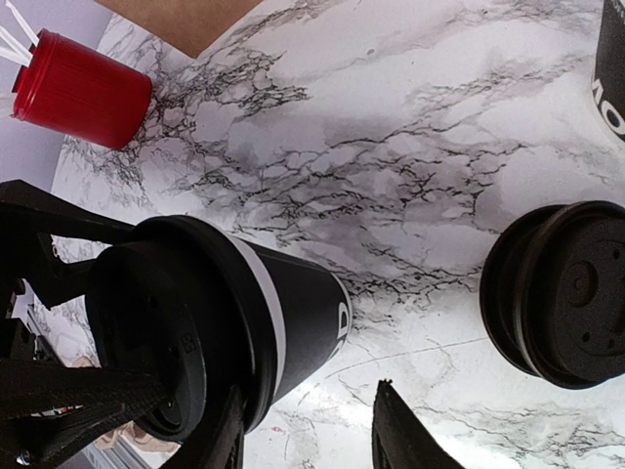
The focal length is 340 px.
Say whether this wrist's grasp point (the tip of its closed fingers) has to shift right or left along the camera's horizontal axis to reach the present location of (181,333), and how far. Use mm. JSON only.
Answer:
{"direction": "left", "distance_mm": 35}

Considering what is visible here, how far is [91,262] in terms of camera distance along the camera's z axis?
147 mm

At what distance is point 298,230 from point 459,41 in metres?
0.168

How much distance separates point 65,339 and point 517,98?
0.601 m

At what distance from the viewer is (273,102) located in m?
0.251

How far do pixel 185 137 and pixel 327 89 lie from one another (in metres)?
0.152

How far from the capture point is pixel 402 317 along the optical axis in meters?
0.181

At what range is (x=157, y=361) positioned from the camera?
0.097 metres

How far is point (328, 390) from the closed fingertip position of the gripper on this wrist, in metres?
0.114

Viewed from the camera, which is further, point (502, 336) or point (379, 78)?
point (379, 78)

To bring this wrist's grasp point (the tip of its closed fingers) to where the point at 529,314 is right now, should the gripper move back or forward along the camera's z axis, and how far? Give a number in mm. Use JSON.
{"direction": "forward", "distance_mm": 23}

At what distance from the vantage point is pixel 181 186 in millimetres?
293

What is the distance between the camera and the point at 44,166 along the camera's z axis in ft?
1.691

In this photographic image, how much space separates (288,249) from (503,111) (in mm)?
162

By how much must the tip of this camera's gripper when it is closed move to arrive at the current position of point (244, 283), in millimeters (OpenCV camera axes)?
(-18, -37, 1)

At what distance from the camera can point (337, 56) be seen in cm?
22.7

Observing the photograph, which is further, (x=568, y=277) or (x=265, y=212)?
(x=265, y=212)

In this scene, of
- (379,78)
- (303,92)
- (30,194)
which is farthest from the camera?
(303,92)

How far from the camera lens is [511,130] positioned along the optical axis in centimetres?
16.1

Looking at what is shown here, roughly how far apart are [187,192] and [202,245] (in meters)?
0.206

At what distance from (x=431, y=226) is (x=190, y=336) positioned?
0.468 feet

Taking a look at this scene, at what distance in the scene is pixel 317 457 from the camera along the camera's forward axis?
19.1 centimetres

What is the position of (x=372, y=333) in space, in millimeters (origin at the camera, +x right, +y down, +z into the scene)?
(40, 59, 188)

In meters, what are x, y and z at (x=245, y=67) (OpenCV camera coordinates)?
(-0.052, -0.146, 0.274)

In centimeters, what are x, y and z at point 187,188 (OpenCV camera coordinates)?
(-10.5, -3.9, 28.8)

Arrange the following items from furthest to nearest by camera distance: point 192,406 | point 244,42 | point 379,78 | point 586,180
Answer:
1. point 244,42
2. point 379,78
3. point 586,180
4. point 192,406

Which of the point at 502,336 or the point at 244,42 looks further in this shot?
the point at 244,42
